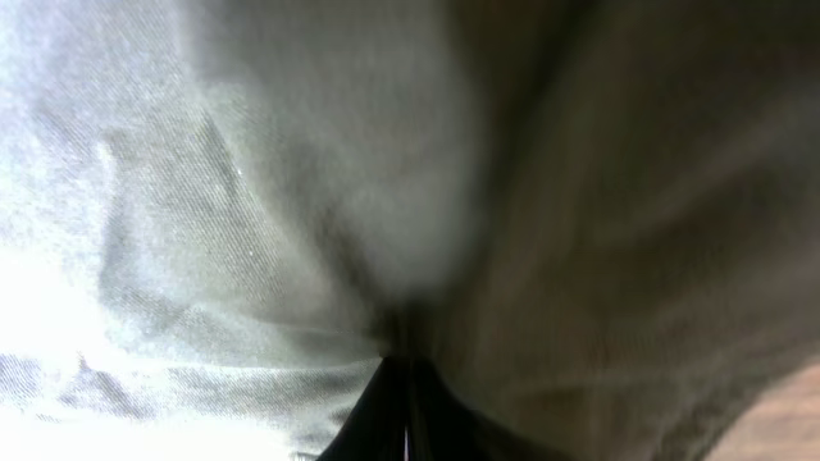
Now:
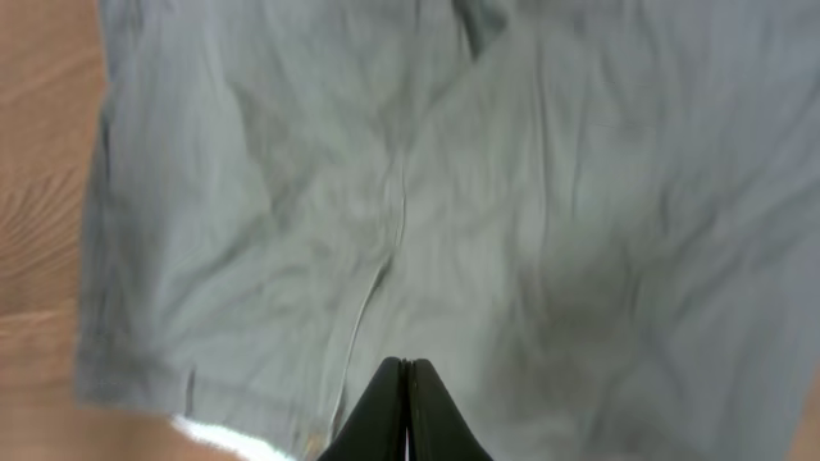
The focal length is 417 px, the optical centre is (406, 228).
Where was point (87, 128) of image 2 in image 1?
out of view
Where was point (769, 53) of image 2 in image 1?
out of view
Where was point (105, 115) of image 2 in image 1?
out of view
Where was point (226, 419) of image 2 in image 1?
out of view
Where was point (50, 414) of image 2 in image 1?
out of view
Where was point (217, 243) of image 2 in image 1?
out of view
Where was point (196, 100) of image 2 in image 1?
out of view
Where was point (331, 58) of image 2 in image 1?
out of view
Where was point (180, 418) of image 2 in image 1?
out of view
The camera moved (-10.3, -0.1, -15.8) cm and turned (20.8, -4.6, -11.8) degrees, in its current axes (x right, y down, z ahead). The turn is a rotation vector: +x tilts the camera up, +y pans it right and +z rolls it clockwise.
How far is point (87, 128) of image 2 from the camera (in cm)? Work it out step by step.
Match in image 1: out of view, so can't triangulate
Depth by eye ~ 37.6 cm
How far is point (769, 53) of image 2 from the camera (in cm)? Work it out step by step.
Match in image 1: out of view, so can't triangulate
Depth by eye ~ 20.4 cm
